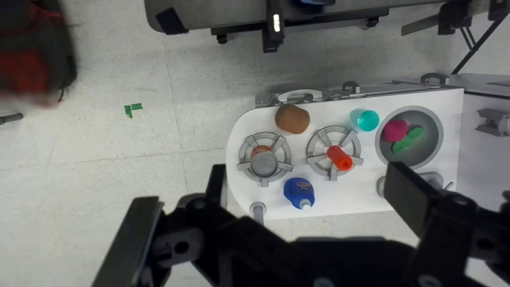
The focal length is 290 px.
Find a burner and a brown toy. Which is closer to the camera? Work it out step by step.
Burner: pixel (316, 156), depth ≈ 72.8 cm
Brown toy: pixel (291, 116), depth ≈ 64.5 cm
Comparison: 64.5 < 72.8
Closer to the camera: brown toy
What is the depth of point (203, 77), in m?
1.14
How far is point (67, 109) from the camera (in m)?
1.18
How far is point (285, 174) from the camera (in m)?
0.75
